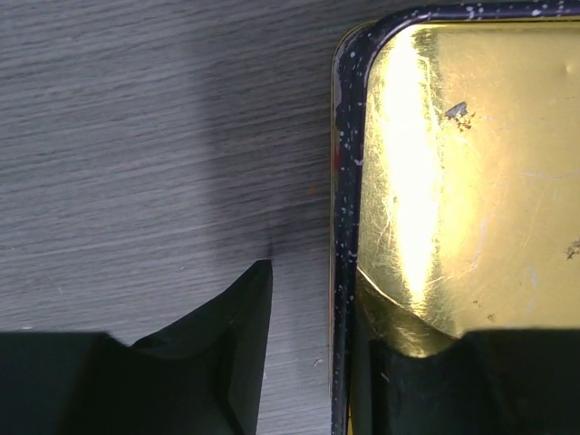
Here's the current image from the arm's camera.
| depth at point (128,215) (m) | 0.149 |
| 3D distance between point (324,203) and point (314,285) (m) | 0.036 |
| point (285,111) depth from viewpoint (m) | 0.133 |
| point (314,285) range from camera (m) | 0.160 |
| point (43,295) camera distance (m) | 0.165 |
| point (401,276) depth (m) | 0.153 |
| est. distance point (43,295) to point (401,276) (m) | 0.146 |
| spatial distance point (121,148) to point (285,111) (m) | 0.058 |
